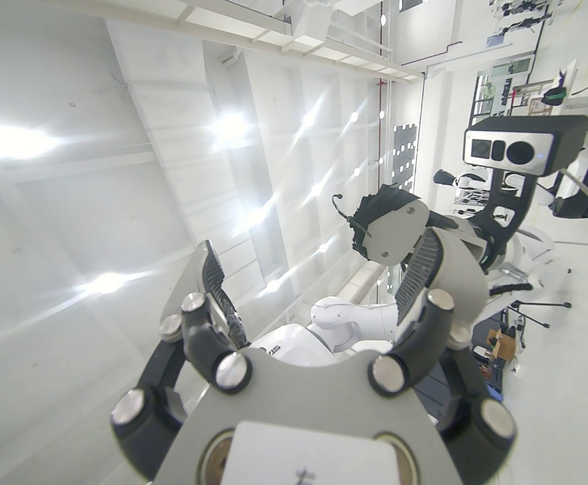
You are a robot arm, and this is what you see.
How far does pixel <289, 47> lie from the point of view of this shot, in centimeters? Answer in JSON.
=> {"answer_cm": 267.7}
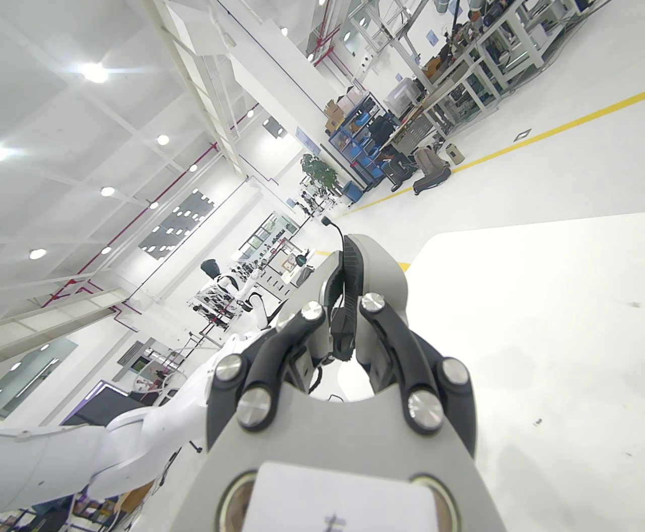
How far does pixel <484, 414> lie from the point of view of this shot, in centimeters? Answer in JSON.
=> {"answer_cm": 35.2}
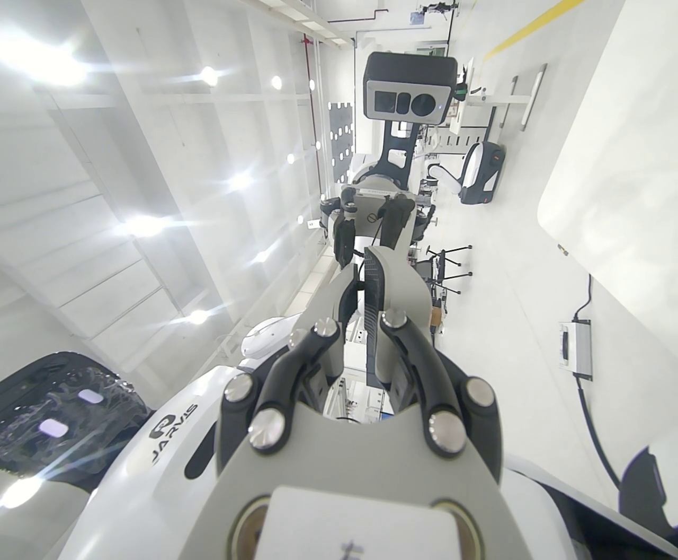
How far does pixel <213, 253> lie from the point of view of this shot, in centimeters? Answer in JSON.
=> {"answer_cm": 487.5}
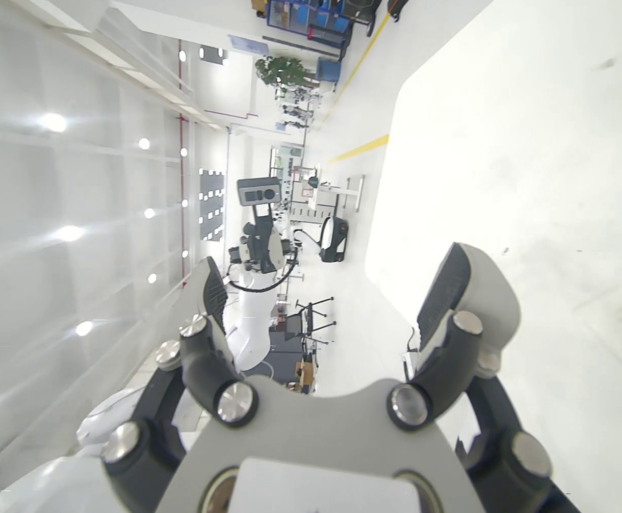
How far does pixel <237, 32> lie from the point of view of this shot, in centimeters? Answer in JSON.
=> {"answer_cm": 394.6}
